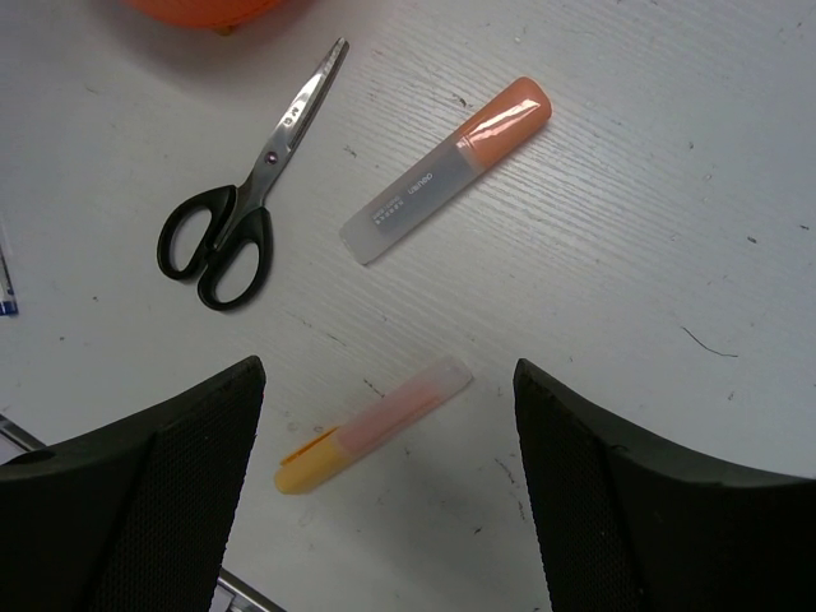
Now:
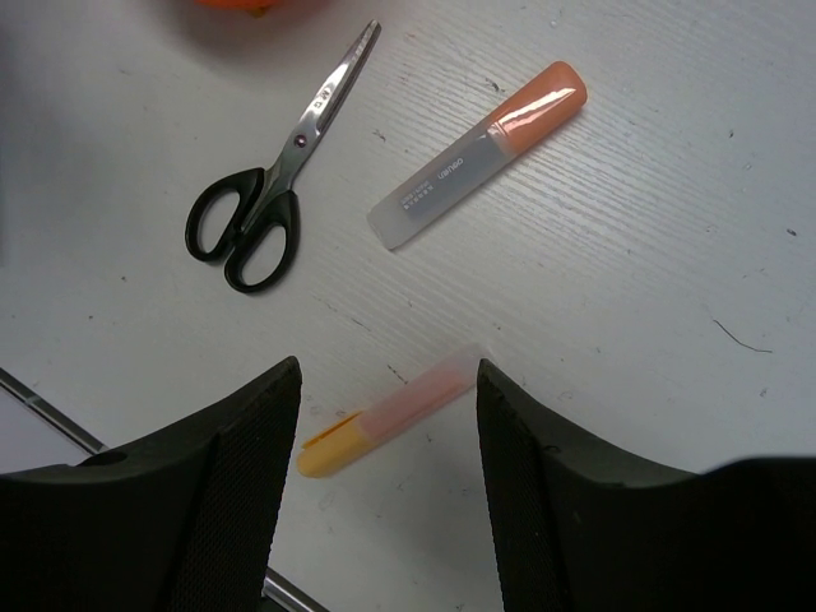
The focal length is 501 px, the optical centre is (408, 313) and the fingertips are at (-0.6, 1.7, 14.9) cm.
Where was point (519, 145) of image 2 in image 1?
[487, 159]
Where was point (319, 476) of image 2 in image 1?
[298, 492]
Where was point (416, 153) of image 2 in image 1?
[386, 168]
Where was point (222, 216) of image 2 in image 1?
[194, 234]
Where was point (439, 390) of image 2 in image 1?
[415, 403]
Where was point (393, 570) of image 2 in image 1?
[375, 584]
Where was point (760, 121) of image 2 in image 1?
[718, 133]
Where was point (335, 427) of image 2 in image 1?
[313, 443]
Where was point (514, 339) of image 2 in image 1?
[488, 350]
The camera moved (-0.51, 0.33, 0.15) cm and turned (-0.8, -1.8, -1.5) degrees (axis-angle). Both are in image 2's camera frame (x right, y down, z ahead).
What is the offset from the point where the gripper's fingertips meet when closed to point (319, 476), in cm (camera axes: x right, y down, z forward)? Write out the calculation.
In image 1: (298, 492)
Lens distortion: small
Without the rotation = (298, 492) rotated by (0.8, 1.8, 1.5) degrees = (310, 480)
Shift in x = 310 − 319 = -9 px, too small to triangulate
Depth ≈ 27.0 cm
Right of the camera = (x − centre x) × depth / focal length = (319 − 408) × 27.0 / 501 = -4.8 cm
Down from the camera = (y − centre y) × depth / focal length = (476 − 313) × 27.0 / 501 = 8.8 cm
From the fingertips = (right, down, depth) − fingertips = (-4.8, 8.8, 27.0) − (-0.6, 1.7, 14.9) = (-4.2, 7.1, 12.1) cm
Would the fingertips close on that exact spot? no
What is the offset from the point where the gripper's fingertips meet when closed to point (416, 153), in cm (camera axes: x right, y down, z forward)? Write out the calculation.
In image 1: (386, 168)
Lens distortion: small
Without the rotation = (386, 168) rotated by (0.8, 1.8, 1.5) degrees = (406, 160)
Shift in x = 406 − 416 = -10 px
Pixels from centre = 406 − 408 = -2 px
Depth = (focal length × move right − pixels from centre × move ahead) / shift = (501 × (-0.51) − (-2) × 0.15) / (-10) = (-255.51 − (-0.3)) / (-10) = -255.21 / (-10) = 25.5 cm
Right of the camera = (x − centre x) × depth / focal length = (416 − 408) × 25.5 / 501 = 0.4 cm
Down from the camera = (y − centre y) × depth / focal length = (153 − 313) × 25.5 / 501 = -8.1 cm
From the fingertips = (right, down, depth) − fingertips = (0.4, -8.1, 25.5) − (-0.6, 1.7, 14.9) = (1.0, -9.8, 10.6) cm
Would the fingertips close on that exact spot? no
